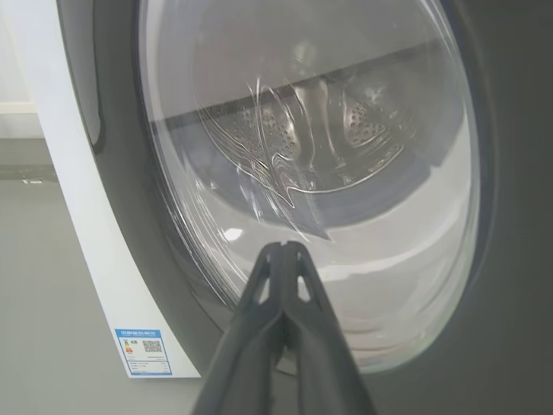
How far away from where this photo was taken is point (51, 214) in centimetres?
110.8

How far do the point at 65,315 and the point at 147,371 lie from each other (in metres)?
0.274

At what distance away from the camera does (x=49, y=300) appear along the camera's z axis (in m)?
0.787

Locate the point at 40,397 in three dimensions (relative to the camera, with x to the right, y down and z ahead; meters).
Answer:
(-0.371, 0.301, 0.589)

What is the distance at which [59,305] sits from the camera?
773 millimetres

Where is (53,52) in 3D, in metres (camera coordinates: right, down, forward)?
(-0.213, -0.148, 0.364)

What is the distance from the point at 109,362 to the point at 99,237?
11.65 inches

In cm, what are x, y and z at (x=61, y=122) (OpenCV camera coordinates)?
(-22.4, -8.7, 39.7)

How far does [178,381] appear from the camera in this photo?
23.90 inches

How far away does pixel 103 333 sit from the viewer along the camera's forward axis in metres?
0.699

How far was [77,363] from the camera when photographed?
25.42 inches

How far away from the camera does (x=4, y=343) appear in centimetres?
68.9

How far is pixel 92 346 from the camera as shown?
0.677 m

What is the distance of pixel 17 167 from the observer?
1.299 meters

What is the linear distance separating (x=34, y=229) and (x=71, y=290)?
332mm

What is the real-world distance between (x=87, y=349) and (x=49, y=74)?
0.499 meters
